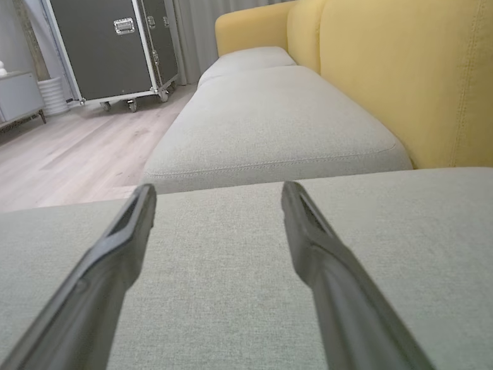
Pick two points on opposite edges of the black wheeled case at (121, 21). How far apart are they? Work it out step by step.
Actual size: about 95.8 cm
Endpoints: (59, 39), (163, 10)
Size in the image = sqrt((163 - 59)^2 + (39 - 10)^2) = 108 px
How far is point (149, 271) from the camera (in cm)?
30.2
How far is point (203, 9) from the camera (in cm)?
325.9
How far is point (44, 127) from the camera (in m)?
2.720
